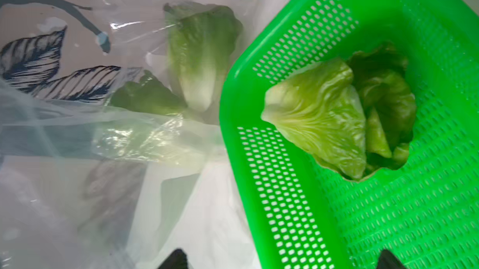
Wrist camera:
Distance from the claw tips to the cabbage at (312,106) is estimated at 0.166 m.
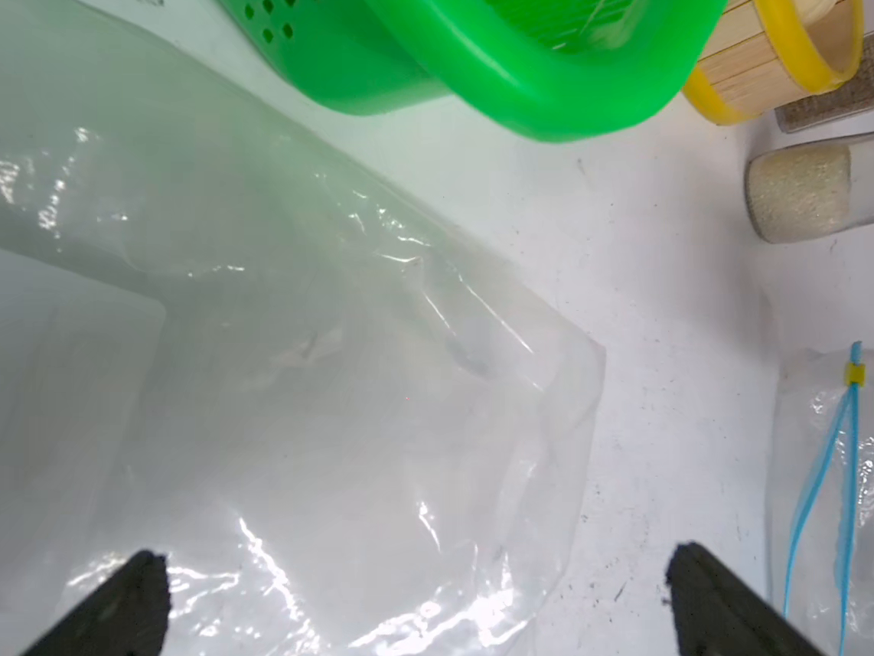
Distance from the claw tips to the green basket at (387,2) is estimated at 0.091 m.
